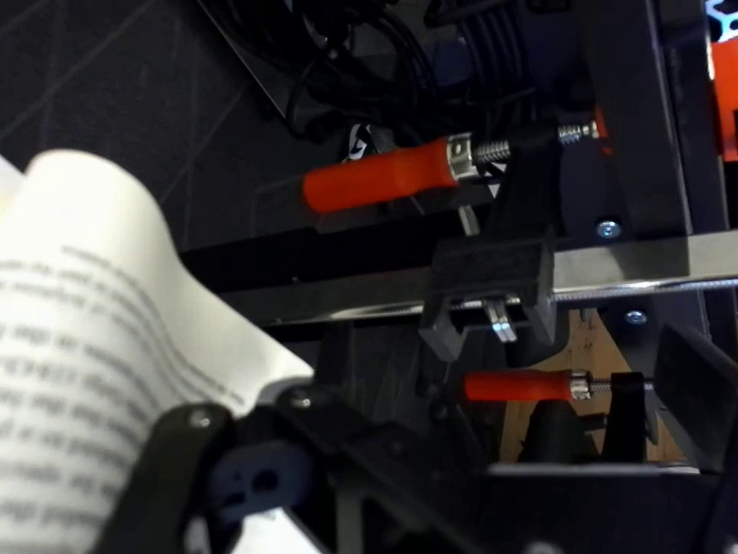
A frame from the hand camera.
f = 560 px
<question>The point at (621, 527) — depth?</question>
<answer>82 mm</answer>
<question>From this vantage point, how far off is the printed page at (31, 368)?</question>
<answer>99 mm</answer>
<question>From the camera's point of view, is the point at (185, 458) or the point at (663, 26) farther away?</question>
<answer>the point at (663, 26)</answer>
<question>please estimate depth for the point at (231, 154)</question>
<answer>1276 mm</answer>
